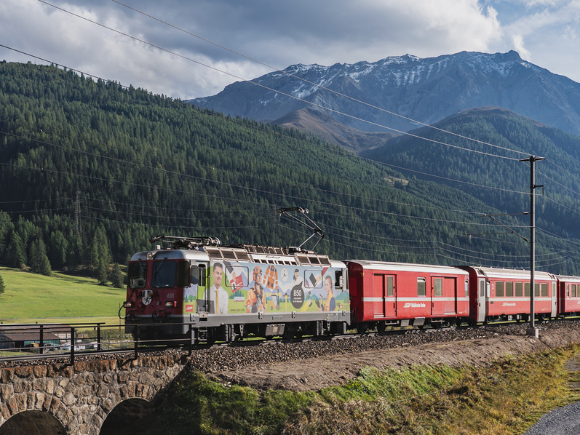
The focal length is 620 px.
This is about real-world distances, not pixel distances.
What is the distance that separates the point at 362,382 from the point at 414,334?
382 inches

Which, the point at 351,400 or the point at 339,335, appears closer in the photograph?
the point at 351,400

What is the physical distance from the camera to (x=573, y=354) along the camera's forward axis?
41031 millimetres

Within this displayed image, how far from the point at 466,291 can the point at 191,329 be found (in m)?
23.5

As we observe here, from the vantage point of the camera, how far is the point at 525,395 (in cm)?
2976

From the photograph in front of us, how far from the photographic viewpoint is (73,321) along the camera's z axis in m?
65.2

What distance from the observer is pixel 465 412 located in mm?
25885

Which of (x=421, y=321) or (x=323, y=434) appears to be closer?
(x=323, y=434)

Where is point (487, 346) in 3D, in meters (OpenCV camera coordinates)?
(11.35, 7.47, 34.37)

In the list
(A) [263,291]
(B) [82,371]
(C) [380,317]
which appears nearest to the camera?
(B) [82,371]

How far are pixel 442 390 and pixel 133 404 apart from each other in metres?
13.7

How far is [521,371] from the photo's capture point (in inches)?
1282

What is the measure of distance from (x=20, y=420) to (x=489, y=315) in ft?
107

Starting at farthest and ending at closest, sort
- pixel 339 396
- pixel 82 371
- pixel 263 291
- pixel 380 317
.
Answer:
pixel 380 317
pixel 263 291
pixel 339 396
pixel 82 371

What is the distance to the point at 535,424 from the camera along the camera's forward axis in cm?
2563

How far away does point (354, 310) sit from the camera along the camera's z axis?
33.3 metres

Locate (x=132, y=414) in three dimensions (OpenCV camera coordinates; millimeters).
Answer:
(-5558, 7049, 21872)

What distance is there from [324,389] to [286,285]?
6.68 metres

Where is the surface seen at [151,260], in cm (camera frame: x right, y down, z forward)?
(-535, 177, 2452)

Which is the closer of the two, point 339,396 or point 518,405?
point 339,396

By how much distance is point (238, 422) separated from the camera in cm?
2049

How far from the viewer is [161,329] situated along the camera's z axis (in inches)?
954

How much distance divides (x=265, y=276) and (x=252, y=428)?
8.36 metres
